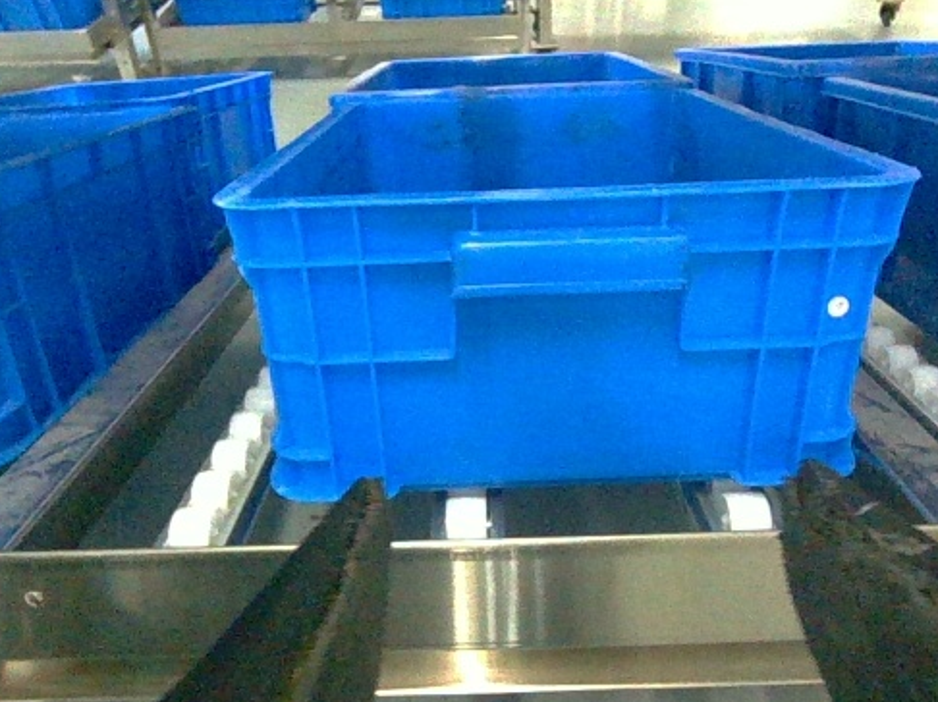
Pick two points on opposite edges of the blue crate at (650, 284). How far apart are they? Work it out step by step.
Actual size ≈ 29.2 cm
Edge pixels: (257, 298), (874, 277)
Size in the image = √((874 - 257)² + (298 - 277)²) = 617 px
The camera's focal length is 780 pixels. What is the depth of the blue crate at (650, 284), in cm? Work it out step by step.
Depth = focal length · actual size / size in the image = 780 · 29.2 / 617 = 36.9 cm
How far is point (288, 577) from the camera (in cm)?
8.1
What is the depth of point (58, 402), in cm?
49.5
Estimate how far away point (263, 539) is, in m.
0.447
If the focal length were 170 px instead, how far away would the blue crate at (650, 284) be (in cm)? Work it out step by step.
Depth = focal length · actual size / size in the image = 170 · 29.2 / 617 = 8.0 cm
